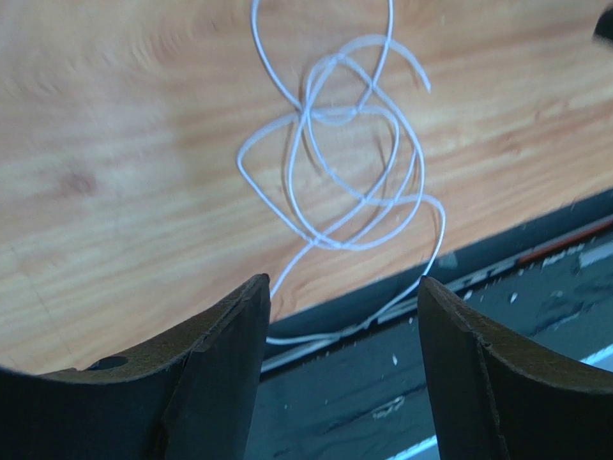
estimated depth of the surface at 373,358 - 29.4 centimetres.
estimated depth of the surface at 603,130 - 28.3 centimetres.
estimated depth of the surface at 570,344 - 34.0 centimetres.
